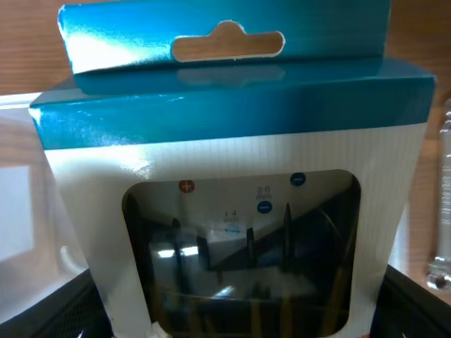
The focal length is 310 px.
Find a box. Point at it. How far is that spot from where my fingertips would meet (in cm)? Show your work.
Where the fingertips would meet: pixel (237, 279), depth ≈ 9.5 cm
Box: pixel (233, 162), depth ≈ 5.9 cm
Ahead = object depth - fingertip depth = 5.9 - 9.5 = -3.6 cm
Right of the fingertips ≈ -0.1 cm
Down from the fingertips ≈ -3.6 cm
Total distance = √(ahead² + right² + down²) = √((-3.6)² + (-0.1)² + (-3.6)²) = 5.1 cm
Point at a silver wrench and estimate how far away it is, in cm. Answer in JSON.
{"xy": [440, 278], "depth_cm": 26.5}
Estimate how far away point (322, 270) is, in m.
0.072
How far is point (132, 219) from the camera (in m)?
0.066
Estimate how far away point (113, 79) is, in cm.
6.2
